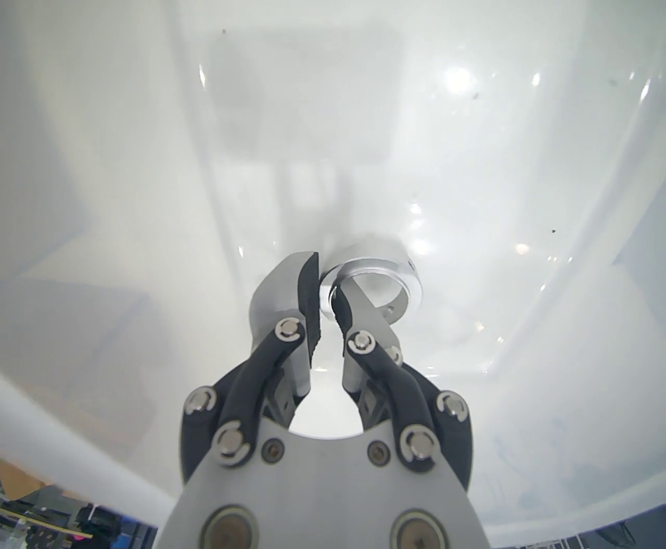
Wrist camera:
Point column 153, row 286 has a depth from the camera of 14.4 cm.
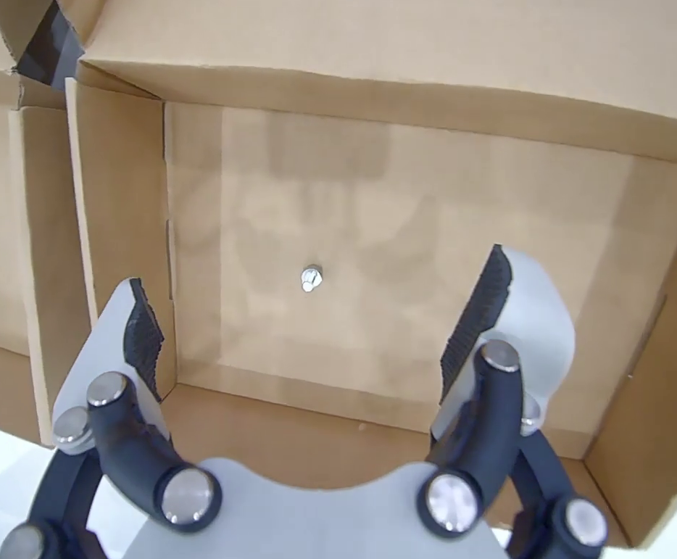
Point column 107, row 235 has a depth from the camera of 17.0 cm.
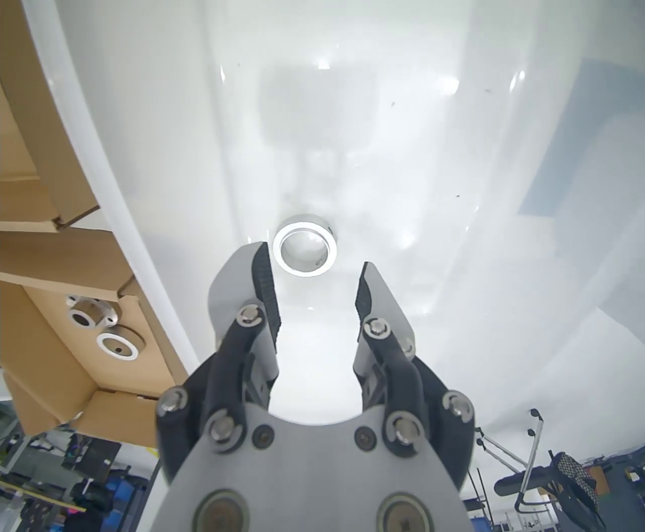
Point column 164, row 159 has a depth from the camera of 16.2 cm.
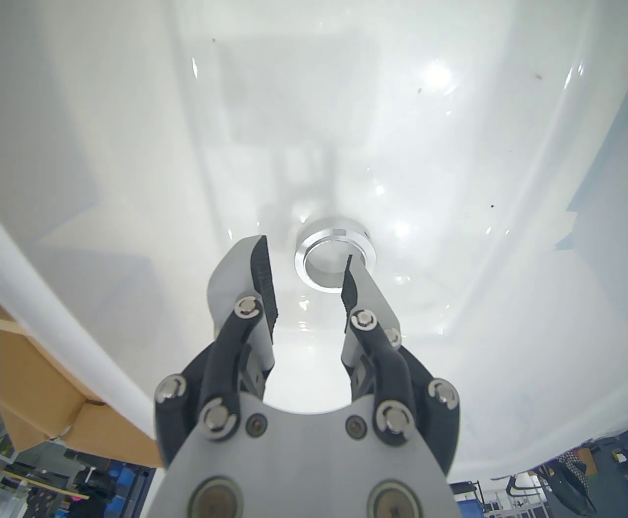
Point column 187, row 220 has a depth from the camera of 14.4 cm.
